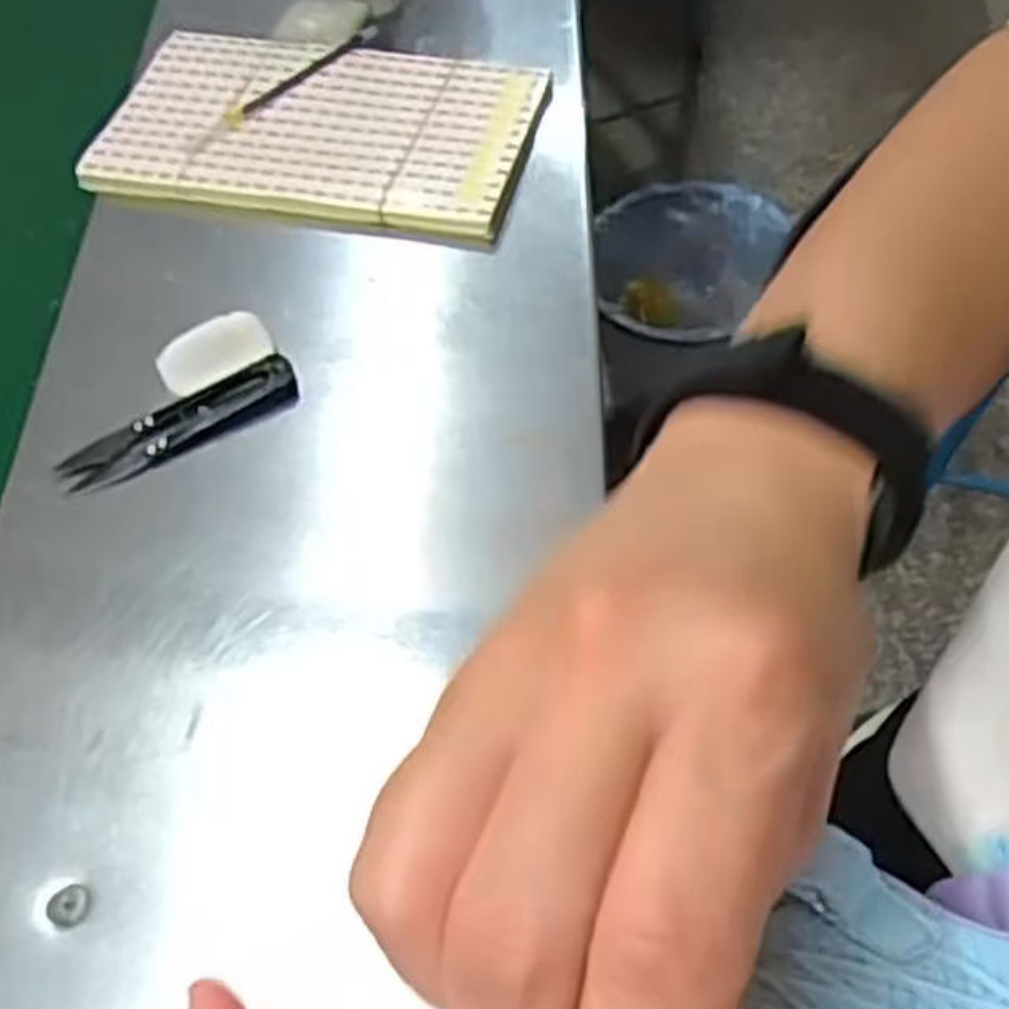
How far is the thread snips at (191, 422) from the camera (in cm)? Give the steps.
Opposite edges: (64, 486), (294, 372)
Actual size ≈ 10.5 cm
Apparent size = √((294 − 64)² + (486 − 372)²) = 257 px
Focal length ≈ 1070 px
Distance = focal length × actual size ÷ apparent size = 1070 × 10.5 ÷ 257 = 43.7 cm
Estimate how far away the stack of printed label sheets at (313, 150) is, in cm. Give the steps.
Opposite edges: (116, 109), (526, 159)
Actual size ≈ 20.1 cm
Apparent size = √((526 − 116)² + (159 − 109)²) = 413 px
Distance = focal length × actual size ÷ apparent size = 1070 × 20.1 ÷ 413 = 52.1 cm
